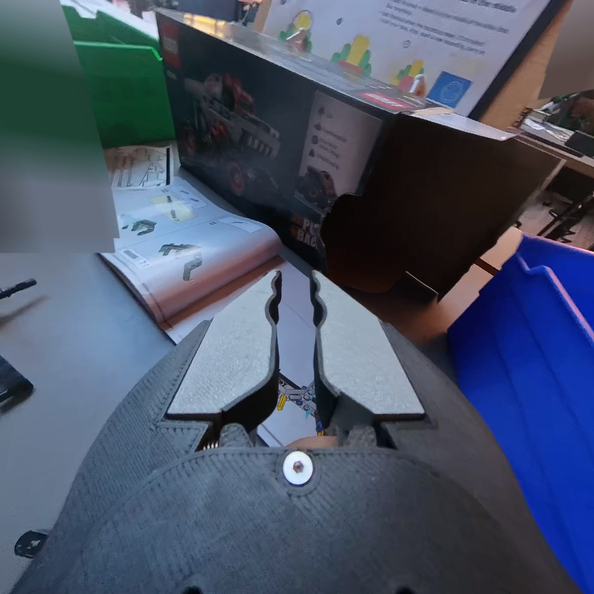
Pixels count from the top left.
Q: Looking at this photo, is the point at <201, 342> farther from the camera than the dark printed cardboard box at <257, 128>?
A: No.
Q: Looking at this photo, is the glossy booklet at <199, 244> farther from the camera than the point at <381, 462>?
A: Yes.
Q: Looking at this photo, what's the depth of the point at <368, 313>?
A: The point at <368, 313> appears at a camera distance of 10.0 cm.
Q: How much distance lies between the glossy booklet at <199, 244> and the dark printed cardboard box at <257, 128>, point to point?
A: Going straight from the glossy booklet at <199, 244> to the dark printed cardboard box at <257, 128> covers 11.2 cm.
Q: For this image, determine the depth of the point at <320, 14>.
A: The estimated depth of the point at <320, 14> from the camera is 28.6 cm.
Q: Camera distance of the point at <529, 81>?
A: The point at <529, 81> appears at a camera distance of 21.4 cm.
